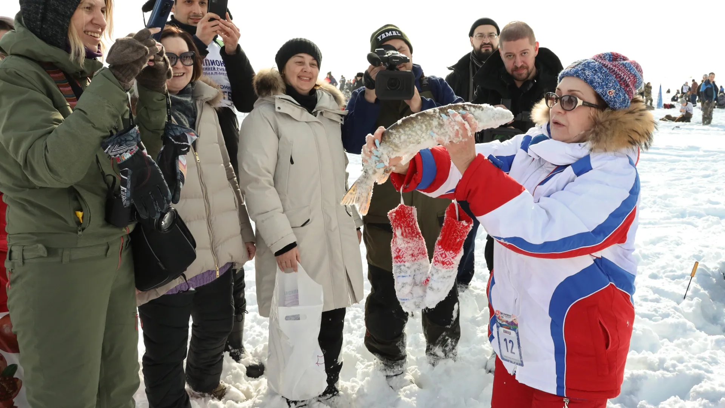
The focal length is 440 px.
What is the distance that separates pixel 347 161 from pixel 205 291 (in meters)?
1.28

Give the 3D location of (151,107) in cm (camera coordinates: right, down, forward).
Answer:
(-105, -48, 218)

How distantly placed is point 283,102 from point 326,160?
46 cm

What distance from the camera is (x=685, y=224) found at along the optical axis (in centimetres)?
639

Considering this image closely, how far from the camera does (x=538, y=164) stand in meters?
1.99

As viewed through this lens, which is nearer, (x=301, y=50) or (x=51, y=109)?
(x=51, y=109)

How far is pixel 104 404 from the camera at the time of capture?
2.11m

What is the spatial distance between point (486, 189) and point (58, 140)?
63.8 inches

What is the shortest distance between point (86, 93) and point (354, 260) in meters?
1.81

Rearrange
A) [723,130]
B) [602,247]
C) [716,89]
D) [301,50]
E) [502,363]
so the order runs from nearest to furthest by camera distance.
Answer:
1. [602,247]
2. [502,363]
3. [301,50]
4. [723,130]
5. [716,89]

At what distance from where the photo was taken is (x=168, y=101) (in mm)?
2240

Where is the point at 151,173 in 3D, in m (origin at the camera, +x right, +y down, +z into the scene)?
(-0.92, -0.13, 1.91)

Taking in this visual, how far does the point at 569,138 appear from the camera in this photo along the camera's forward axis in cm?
187

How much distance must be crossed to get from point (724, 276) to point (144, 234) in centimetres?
554

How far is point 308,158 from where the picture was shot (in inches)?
110

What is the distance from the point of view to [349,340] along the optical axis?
3775 mm

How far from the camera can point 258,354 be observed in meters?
3.56

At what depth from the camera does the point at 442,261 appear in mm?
2287

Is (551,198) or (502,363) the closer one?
(551,198)

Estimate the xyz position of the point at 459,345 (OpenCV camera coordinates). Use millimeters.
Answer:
(816, 1188, 3688)

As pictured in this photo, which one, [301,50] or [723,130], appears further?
[723,130]

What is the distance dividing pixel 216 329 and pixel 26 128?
159cm

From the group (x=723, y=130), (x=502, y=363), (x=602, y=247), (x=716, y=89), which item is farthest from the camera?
(x=716, y=89)
